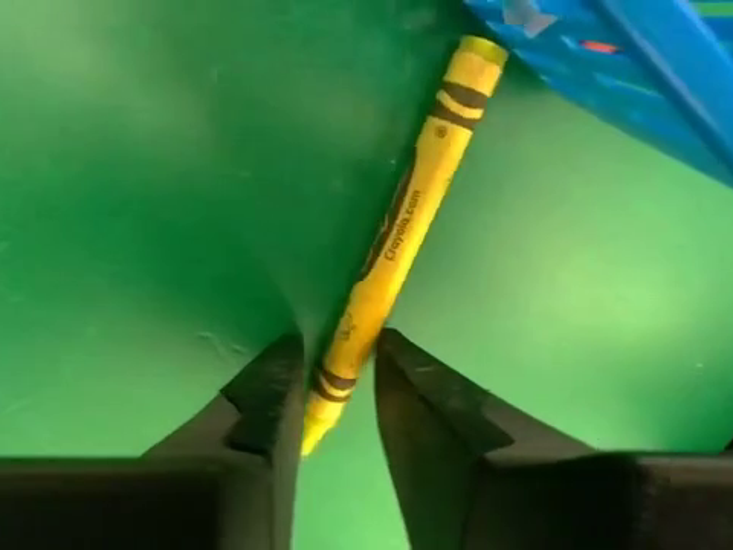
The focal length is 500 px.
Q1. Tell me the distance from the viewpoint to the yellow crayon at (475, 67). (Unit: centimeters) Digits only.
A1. 8.6

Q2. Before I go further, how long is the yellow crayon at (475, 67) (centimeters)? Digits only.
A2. 9.3

